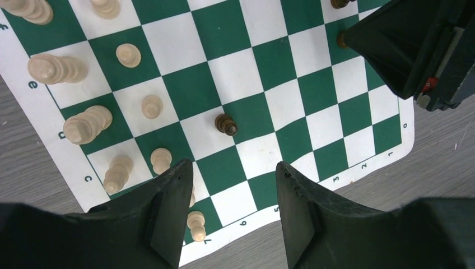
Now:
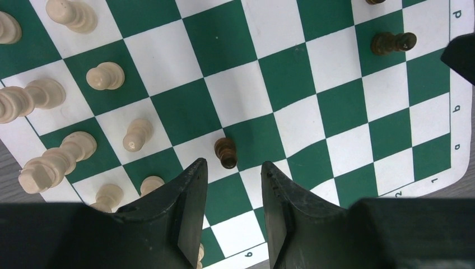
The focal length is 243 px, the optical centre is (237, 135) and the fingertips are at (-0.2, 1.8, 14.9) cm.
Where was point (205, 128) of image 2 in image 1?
[207, 105]
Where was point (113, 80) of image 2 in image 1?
[134, 58]
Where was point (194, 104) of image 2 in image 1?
[199, 84]
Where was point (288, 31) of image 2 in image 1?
[275, 26]
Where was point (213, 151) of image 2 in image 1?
[214, 125]
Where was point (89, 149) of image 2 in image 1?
[106, 122]
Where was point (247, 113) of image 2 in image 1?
[243, 92]
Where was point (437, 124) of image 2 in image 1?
[389, 106]
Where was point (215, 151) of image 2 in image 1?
[216, 124]
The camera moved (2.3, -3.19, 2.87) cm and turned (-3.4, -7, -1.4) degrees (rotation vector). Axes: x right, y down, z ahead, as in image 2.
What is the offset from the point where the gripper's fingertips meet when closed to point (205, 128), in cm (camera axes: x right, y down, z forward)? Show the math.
Same point in image 1: (207, 105)
Lens distortion: small
With the camera's turn undone = (207, 105) rotated by (3.4, 7, 1.4) degrees = (238, 90)
Disparity in y = 90 - 128 = -38 px
Pixels from centre = 90 - 135 = -45 px
Depth = (focal length * move down - pixels from centre * move ahead) / disparity = (243 * (-3.19) - (-45) * 2.87) / (-38) = (-775.17 - (-129.15)) / (-38) = -646.02 / (-38) = 17.0 cm
Right of the camera = (x - centre x) * depth / focal length = (205 - 237) * 17.0 / 243 = -2.2 cm
Down from the camera = (y - centre y) * depth / focal length = (128 - 135) * 17.0 / 243 = -0.5 cm
From the fingertips = (right, down, depth) - fingertips = (-2.2, -0.5, 17.0) - (-0.2, 1.8, 14.9) = (-2.0, -2.3, 2.1) cm
Would closing now pinch that exact spot? no
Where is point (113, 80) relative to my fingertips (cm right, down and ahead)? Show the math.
Same point in image 1: (134, 58)
Lens distortion: small
With the camera's turn undone = (134, 58) rotated by (3.4, 7, 1.4) degrees = (168, 43)
Disparity in x = 168 - 113 = 55 px
Pixels from centre = 168 - 237 = -69 px
Depth = (focal length * move right - pixels from centre * move ahead) / disparity = (243 * 2.3 - (-69) * 2.87) / 55 = (558.9 - (-198.03)) / 55 = 756.93 / 55 = 13.8 cm
Right of the camera = (x - centre x) * depth / focal length = (113 - 237) * 13.8 / 243 = -7.0 cm
Down from the camera = (y - centre y) * depth / focal length = (80 - 135) * 13.8 / 243 = -3.1 cm
From the fingertips = (right, down, depth) - fingertips = (-7.0, -3.1, 13.8) - (-0.2, 1.8, 14.9) = (-6.8, -4.9, -1.1) cm
Would closing now pinch that exact spot? no
